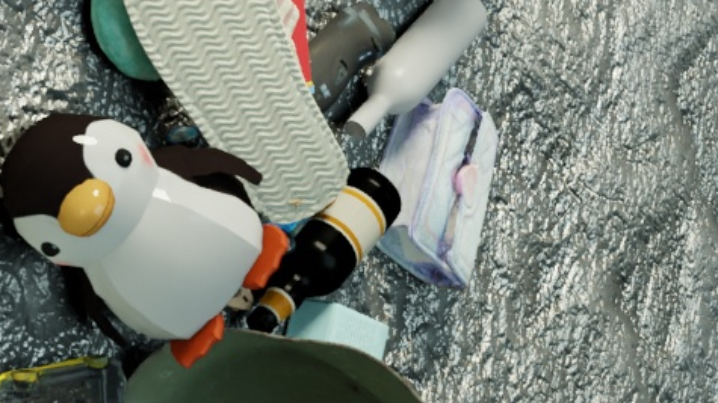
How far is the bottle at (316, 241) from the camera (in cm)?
114.2
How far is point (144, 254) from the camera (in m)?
0.893
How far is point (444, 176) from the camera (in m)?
1.234
